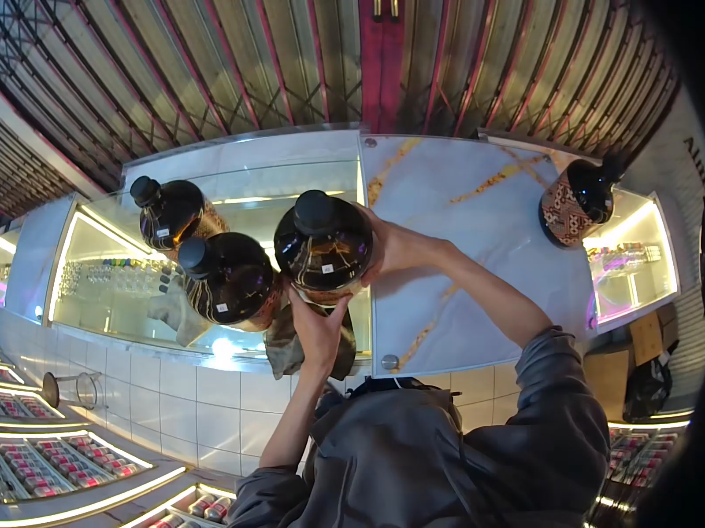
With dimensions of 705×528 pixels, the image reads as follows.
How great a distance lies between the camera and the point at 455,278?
39.6 centimetres

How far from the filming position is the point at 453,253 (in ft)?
1.323

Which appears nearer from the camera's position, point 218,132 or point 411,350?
point 411,350

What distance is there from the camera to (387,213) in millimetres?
543

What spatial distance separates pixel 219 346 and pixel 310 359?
76.12 inches

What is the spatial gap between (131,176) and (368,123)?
1.108 metres

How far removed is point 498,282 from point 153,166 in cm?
124.4

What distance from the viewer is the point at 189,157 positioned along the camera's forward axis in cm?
87.0

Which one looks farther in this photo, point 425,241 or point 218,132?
point 218,132

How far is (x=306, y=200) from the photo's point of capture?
1.002 feet

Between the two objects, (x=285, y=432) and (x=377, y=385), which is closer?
(x=285, y=432)

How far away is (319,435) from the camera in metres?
0.451

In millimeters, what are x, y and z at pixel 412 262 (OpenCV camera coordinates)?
(93, -2, 412)

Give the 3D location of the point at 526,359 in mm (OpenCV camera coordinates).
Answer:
(256, 135, 315)

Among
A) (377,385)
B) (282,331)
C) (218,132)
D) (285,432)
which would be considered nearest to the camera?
(285,432)

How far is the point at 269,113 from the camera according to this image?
1068 mm

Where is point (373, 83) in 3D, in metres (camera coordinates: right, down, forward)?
(0.110, -0.702, 0.896)

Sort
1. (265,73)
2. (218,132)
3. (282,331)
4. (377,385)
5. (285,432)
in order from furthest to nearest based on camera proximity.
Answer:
1. (218,132)
2. (265,73)
3. (377,385)
4. (282,331)
5. (285,432)

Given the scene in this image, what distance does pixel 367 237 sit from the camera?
0.397 metres

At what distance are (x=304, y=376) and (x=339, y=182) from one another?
0.743 m

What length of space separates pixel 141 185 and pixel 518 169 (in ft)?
2.698

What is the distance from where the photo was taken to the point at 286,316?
479mm

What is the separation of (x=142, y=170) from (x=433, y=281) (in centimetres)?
120.4
